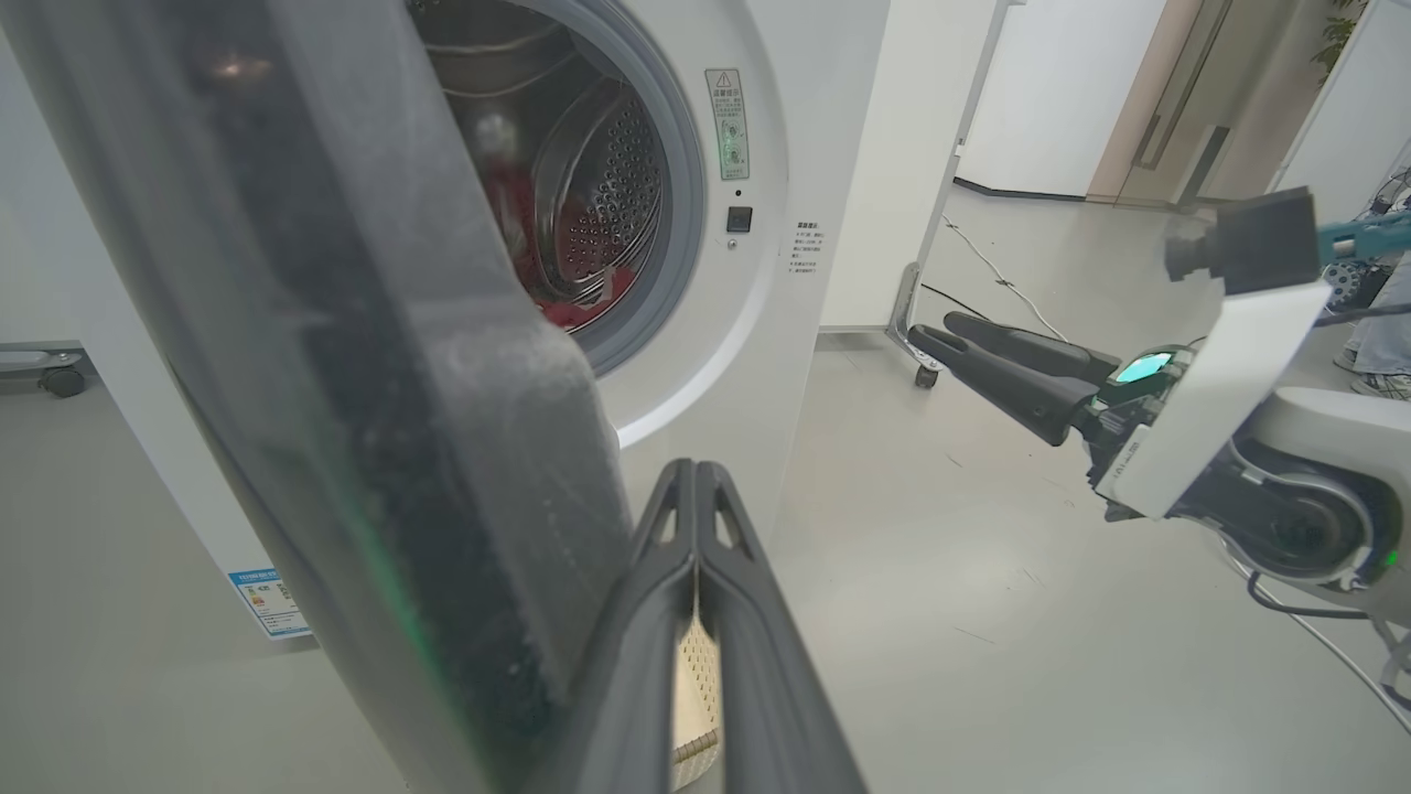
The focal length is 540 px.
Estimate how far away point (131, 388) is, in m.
0.358
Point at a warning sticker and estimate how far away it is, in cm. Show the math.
Location: (722, 78)
Endpoints: (721, 69), (738, 178)
Size in pixels = sqrt((738 - 721)^2 + (178 - 69)^2) = 110 px
True size ≈ 7.7 cm
Distance = focal length * true size / size in pixels = 540 * 7.7 / 110 = 37.8 cm
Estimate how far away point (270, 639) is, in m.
0.529
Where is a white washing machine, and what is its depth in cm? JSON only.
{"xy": [658, 114], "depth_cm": 37.3}
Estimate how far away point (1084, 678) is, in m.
0.616
